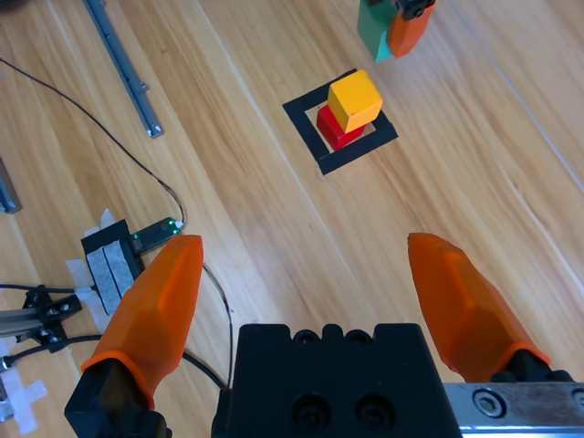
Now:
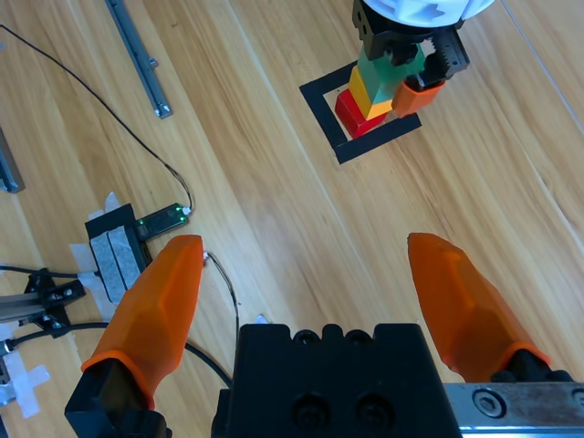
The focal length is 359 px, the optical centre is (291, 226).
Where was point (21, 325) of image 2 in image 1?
[19, 341]
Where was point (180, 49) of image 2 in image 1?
[169, 73]
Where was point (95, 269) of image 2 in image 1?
[91, 283]
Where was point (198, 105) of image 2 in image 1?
[188, 124]
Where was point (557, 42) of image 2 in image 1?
[517, 58]
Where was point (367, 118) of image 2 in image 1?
[346, 130]
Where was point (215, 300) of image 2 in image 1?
[209, 309]
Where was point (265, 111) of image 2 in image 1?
[252, 128]
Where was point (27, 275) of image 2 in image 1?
[25, 292]
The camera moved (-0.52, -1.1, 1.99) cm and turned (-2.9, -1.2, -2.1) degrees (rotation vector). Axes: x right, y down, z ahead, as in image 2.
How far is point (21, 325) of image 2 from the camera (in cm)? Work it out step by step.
Same point in image 1: (19, 341)
Lens distortion: small
Corrected for the turn = (19, 341) rotated by (2.9, 1.2, 2.1) degrees = (31, 310)
Parallax in y = 310 - 325 = -15 px
Pixels from centre = 310 - 226 = 84 px
Depth = (focal length * move down - pixels from centre * move ahead) / parallax = (359 * (-1.1) - 84 * 1.99) / (-15) = (-394.9 - 167.16) / (-15) = -562.06 / (-15) = 37.5 cm
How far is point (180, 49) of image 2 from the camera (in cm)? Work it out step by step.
Same point in image 1: (169, 73)
Lens distortion: small
Corrected for the turn = (169, 73) rotated by (2.9, 1.2, 2.1) degrees = (181, 48)
Parallax in x = 181 - 180 = 1 px, too small to triangulate
Depth ~ 41.6 cm
